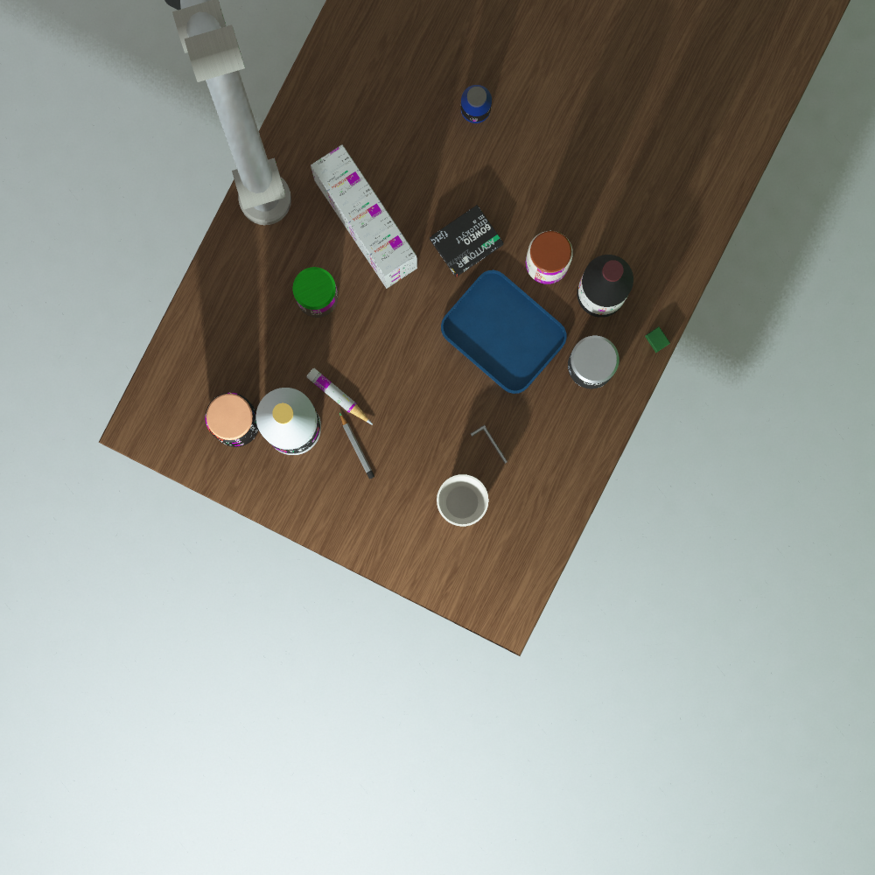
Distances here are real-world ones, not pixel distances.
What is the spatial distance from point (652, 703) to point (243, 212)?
1.22 meters

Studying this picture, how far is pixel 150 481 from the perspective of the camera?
5036 millimetres

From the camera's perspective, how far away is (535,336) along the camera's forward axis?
444.4cm

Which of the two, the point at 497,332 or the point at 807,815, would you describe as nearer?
the point at 497,332

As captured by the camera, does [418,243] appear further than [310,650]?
No

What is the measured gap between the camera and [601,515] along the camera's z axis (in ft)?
16.52

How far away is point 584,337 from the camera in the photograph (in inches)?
175.07

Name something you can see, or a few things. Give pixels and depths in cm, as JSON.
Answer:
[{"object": "jar", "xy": [549, 257], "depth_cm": 431.2}, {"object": "pencil", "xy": [357, 448], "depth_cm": 442.6}]

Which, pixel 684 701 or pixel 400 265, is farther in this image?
pixel 684 701

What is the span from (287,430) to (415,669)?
0.97 m

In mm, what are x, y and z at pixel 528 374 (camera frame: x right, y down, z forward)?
(143, -100, 4440)

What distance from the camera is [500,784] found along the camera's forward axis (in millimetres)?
5004

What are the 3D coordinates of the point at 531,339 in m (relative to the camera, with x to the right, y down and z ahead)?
(0.148, -0.155, 4.444)

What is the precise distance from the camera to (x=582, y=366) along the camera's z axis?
4.33 m

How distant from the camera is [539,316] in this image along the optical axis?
4.45 metres

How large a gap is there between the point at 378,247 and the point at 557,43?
47.2 cm

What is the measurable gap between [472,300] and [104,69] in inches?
39.93

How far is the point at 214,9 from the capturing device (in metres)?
4.01
